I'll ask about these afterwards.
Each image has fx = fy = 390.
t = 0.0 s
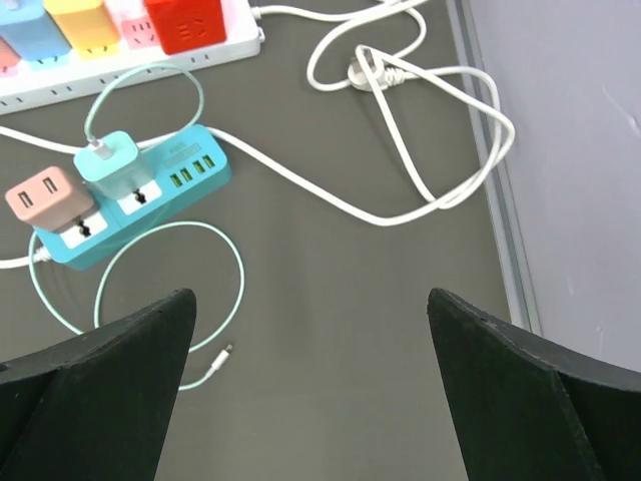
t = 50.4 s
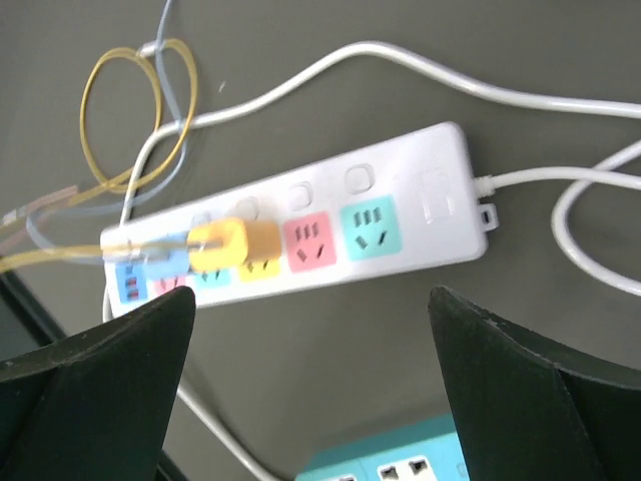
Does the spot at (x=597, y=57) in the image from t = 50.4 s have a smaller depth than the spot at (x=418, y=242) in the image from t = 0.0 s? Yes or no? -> yes
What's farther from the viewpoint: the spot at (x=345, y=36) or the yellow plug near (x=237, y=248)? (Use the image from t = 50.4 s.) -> spot at (x=345, y=36)
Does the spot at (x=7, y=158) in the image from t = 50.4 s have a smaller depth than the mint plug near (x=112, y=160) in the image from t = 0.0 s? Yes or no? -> no
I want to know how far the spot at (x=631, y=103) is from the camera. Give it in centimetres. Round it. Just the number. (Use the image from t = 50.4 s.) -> 20
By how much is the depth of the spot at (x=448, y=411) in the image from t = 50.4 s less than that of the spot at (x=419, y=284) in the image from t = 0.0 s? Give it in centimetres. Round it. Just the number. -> 11
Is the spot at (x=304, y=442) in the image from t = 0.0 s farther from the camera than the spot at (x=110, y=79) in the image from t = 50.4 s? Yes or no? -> no
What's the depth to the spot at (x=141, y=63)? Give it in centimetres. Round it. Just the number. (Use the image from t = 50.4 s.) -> 35
